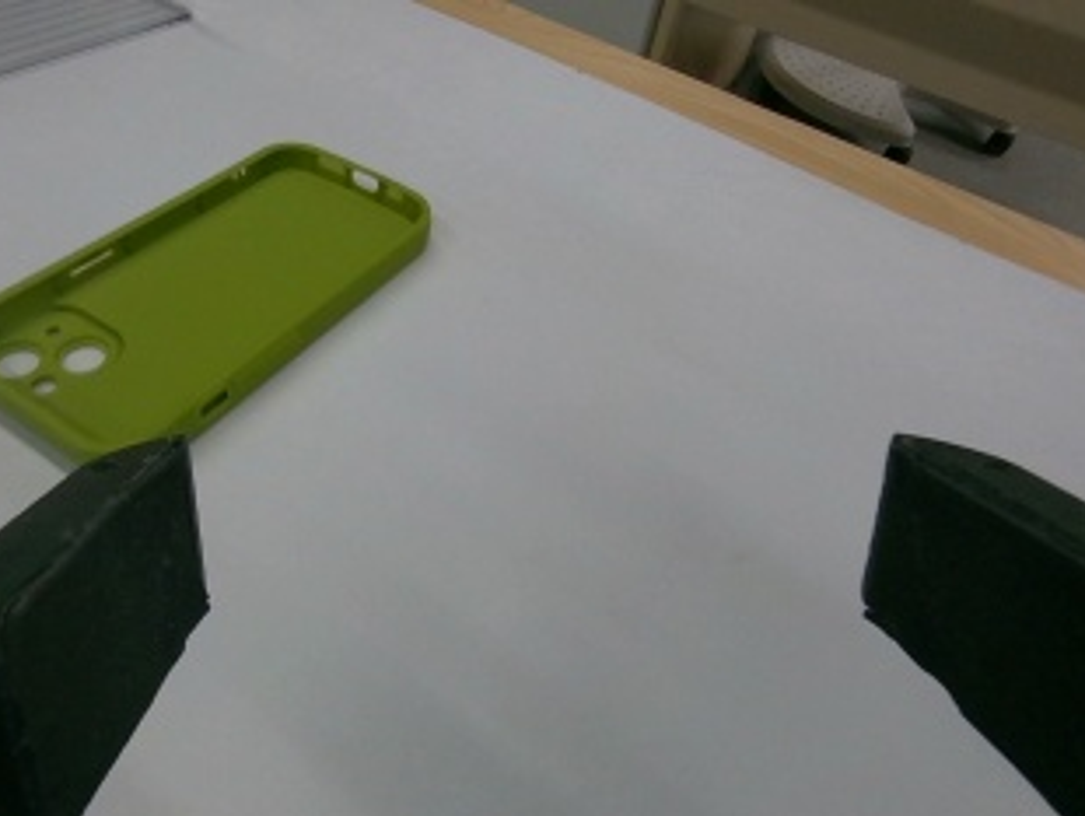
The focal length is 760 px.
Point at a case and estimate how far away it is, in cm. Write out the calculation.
Location: (194, 288)
Opposite edges: (9, 412), (415, 191)
Apparent size = sqrt((415 - 9)^2 + (412 - 191)^2) = 462 px
True size: about 15.4 cm
Distance from the camera = focal length * true size / apparent size = 760 * 15.4 / 462 = 25.3 cm
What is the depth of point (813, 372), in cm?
26.3
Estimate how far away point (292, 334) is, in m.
0.232
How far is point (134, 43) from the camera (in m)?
0.362
